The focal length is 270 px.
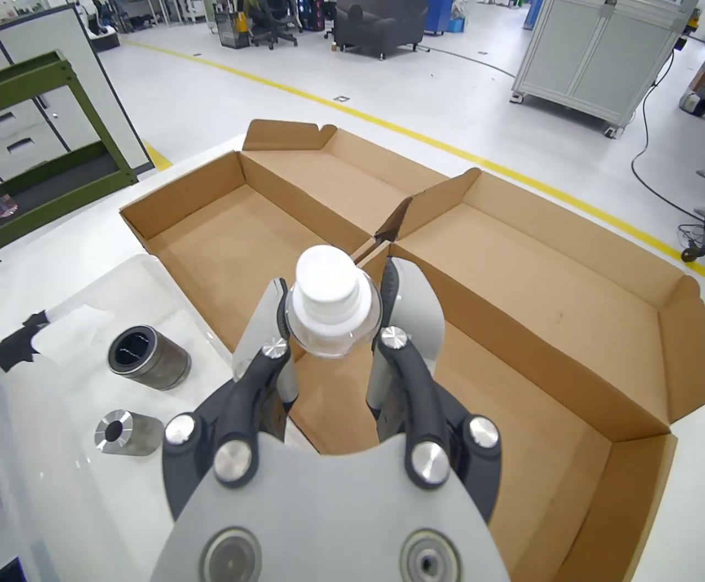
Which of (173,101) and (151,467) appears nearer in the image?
(151,467)

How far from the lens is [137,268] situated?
29.2 centimetres

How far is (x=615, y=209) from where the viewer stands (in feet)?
4.28

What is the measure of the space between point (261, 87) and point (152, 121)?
974mm

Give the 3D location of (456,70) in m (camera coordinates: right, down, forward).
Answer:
(1.172, -2.111, 2.528)

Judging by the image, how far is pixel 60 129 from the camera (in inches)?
48.38

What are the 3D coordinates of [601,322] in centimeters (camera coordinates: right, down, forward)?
(29.1, 4.8, 27.1)

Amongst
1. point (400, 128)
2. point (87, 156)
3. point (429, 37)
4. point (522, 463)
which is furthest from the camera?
point (429, 37)

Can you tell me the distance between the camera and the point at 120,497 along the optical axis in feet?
0.78

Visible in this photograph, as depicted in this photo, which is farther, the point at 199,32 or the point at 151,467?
the point at 199,32

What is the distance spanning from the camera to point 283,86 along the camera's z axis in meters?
2.36

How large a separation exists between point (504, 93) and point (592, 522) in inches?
116.79

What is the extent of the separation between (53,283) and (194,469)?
534 mm

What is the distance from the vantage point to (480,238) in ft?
1.17

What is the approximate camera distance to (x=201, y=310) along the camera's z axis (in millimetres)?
351

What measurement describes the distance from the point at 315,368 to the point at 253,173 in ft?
1.15

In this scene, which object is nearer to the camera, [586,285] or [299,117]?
[586,285]

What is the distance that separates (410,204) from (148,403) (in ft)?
1.23

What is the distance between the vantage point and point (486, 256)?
12.92 inches

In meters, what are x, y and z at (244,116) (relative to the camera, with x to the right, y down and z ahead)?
(-0.752, -1.263, 2.012)

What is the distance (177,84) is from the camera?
2515 millimetres

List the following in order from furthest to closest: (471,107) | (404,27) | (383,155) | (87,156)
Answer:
(404,27) > (471,107) > (87,156) > (383,155)

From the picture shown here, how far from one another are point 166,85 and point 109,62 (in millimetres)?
1869
